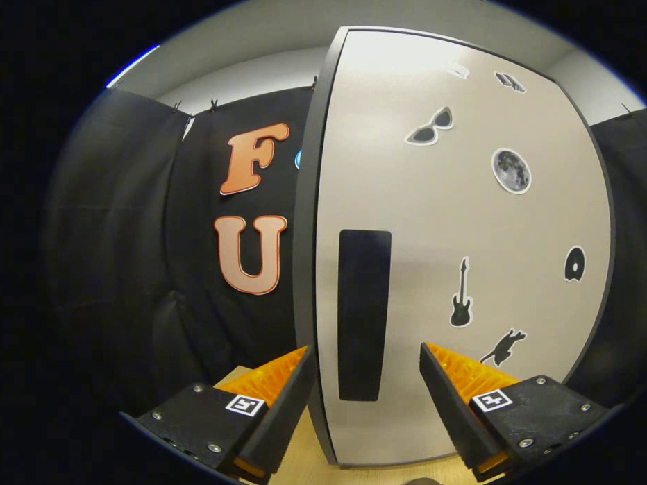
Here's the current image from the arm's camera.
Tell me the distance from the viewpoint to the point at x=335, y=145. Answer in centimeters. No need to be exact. The camera is 16 centimeters from the point at x=335, y=145.
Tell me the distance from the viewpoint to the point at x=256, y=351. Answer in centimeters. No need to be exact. The camera is 76 centimeters from the point at x=256, y=351.
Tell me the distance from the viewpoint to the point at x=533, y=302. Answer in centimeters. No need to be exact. The camera is 13 centimeters from the point at x=533, y=302.
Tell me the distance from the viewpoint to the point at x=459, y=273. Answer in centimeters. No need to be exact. The camera is 15 centimeters from the point at x=459, y=273.
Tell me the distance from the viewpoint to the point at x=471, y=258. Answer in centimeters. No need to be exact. The camera is 15 centimeters from the point at x=471, y=258.
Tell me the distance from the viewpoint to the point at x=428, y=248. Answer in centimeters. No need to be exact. The camera is 15 centimeters from the point at x=428, y=248.
